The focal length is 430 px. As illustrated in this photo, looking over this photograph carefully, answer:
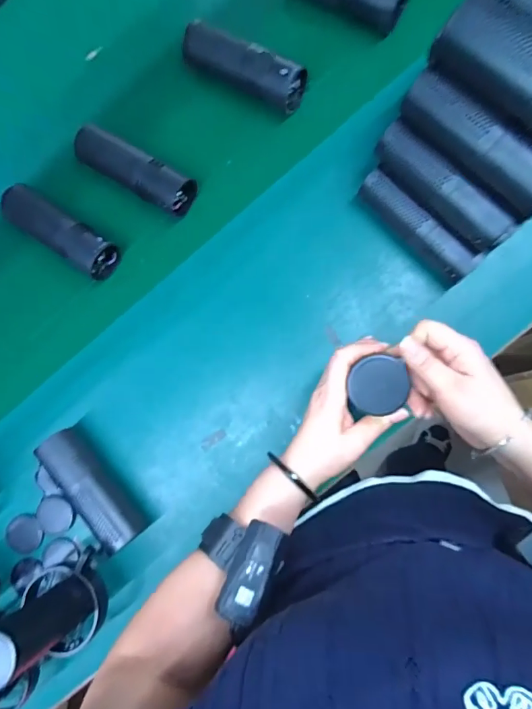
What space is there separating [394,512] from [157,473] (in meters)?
0.32

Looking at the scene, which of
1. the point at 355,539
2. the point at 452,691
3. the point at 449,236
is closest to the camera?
the point at 452,691

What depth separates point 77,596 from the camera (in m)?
0.53

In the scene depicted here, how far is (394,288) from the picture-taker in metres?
0.55

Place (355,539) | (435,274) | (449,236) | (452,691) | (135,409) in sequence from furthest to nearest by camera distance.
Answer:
(135,409) → (435,274) → (449,236) → (355,539) → (452,691)

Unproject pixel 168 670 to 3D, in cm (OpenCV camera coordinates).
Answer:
(-6.8, 22.0, 29.9)

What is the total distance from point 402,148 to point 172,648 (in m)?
0.51

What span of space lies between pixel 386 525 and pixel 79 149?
59.0 cm

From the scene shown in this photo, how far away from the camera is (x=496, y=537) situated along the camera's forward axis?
34.4 cm

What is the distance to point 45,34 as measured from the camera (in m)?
0.64

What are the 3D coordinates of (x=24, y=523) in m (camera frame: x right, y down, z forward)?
(-0.328, 0.230, 0.586)

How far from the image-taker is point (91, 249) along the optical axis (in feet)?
1.82

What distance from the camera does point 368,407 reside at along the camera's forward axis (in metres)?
0.38

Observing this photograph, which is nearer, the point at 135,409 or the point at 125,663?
the point at 125,663

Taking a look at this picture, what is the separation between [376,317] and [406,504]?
22.9cm

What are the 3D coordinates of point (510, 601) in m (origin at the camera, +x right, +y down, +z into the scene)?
(0.127, 0.128, 0.224)

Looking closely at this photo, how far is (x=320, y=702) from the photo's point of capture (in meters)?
0.17

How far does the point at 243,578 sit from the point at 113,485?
0.30 meters

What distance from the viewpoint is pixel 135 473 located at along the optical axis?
1.889ft

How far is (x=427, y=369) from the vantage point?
14.09 inches

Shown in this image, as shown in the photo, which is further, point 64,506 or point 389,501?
point 64,506

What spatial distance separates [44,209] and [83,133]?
116 mm

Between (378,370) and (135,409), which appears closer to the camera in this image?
(378,370)
